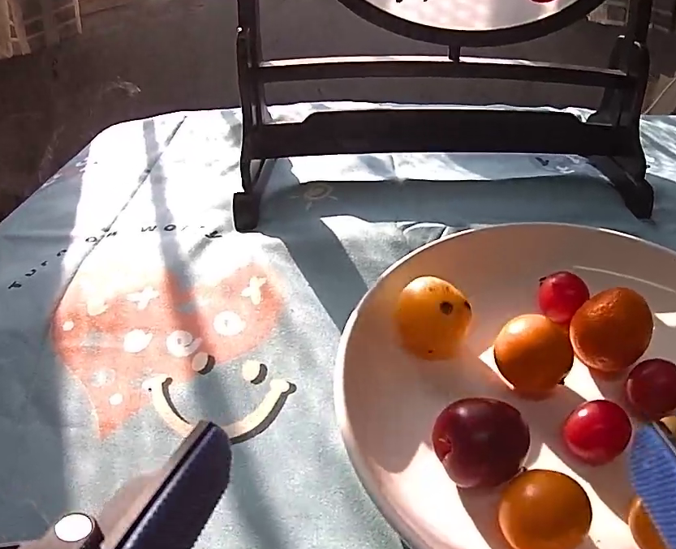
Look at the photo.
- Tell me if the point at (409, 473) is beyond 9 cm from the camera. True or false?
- true
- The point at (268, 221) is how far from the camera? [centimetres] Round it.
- 39 cm
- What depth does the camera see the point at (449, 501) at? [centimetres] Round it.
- 19 cm
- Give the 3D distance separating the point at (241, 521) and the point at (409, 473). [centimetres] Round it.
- 8 cm
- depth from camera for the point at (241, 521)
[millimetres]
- 197 mm
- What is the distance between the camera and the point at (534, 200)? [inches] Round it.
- 15 in
